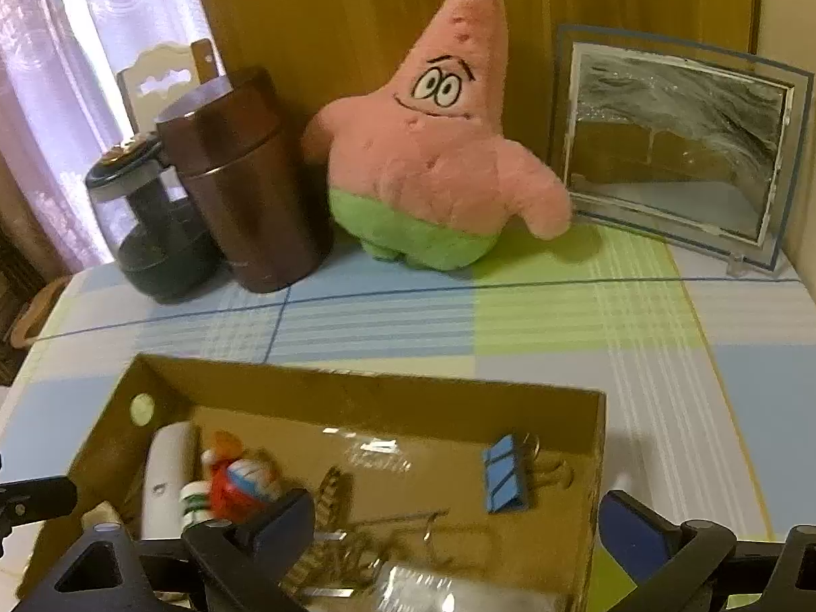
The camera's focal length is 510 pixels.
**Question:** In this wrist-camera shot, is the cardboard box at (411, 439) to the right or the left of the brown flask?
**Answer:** right

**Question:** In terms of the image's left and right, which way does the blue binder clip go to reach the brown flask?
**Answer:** left

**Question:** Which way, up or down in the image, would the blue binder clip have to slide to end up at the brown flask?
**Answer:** up

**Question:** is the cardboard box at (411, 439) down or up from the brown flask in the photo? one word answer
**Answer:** down

